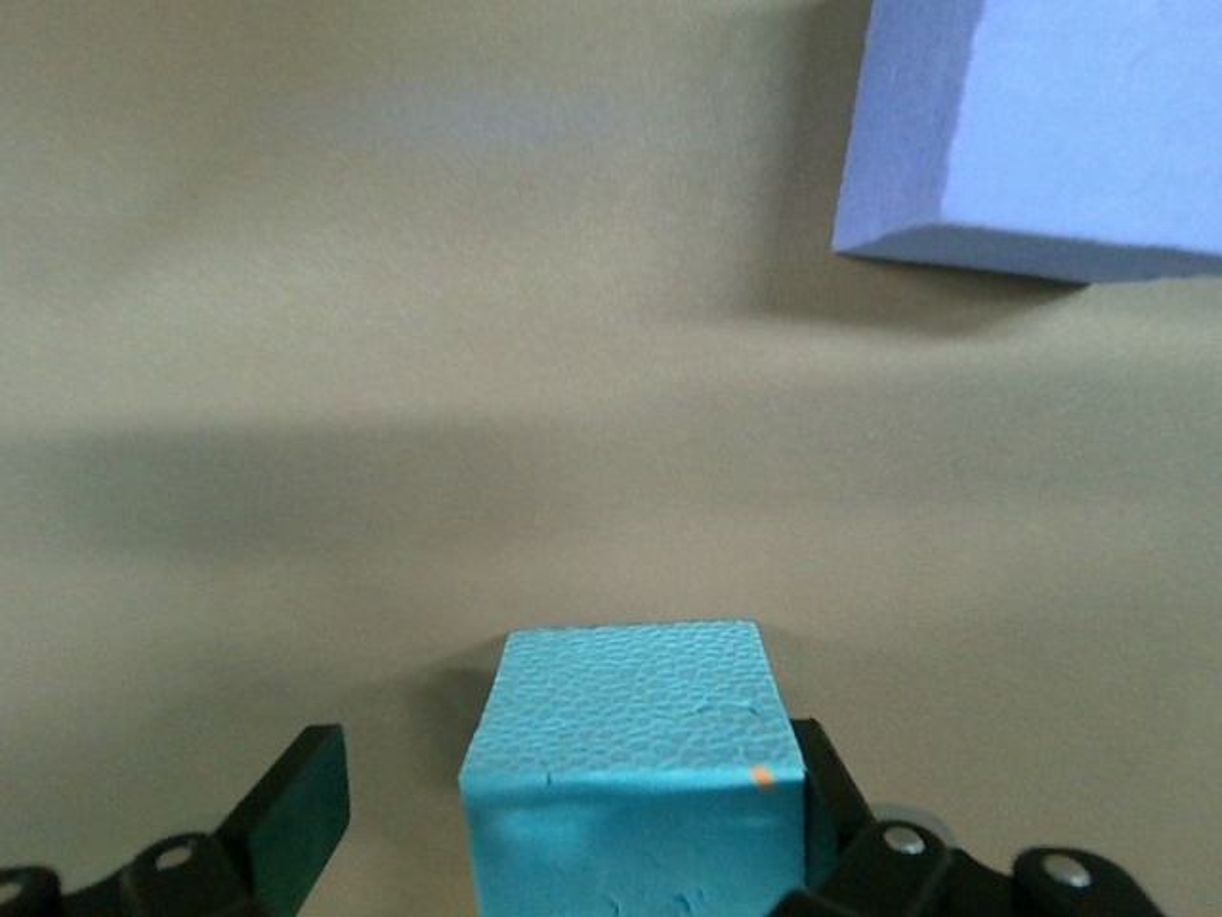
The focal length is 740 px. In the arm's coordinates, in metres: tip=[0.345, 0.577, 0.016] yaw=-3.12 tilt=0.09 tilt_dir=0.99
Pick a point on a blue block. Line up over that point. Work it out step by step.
Blue block: at (634, 772)
Going straight down, the gripper lands at: (566, 730)
Gap right in the image: about 0.015 m
Gap up in the image: about 0.017 m (measured parallel to the ground, though from here the point appears below the landing spot)
Image right, in the arm's axes = (cos(yaw), sin(yaw)) = (cos(-3.12), sin(-3.12)) = (-1.000, -0.022)
Image up, in the arm's axes = (-sin(yaw), cos(yaw)) = (0.022, -1.000)
Move = gap right * image right + gap up * image up = 0.015 * (-1.000, -0.022) + 0.017 * (0.022, -1.000) = (-0.015, -0.017) m
New position = tip + move = (0.345, 0.577) + (-0.015, -0.017) = (0.330, 0.560) m
Distance to move = sqrt((-0.015)^2 + (-0.017)^2) = 0.023 m
Already lined up (within 0.02 m)? 0.023 >= 0.02, so no
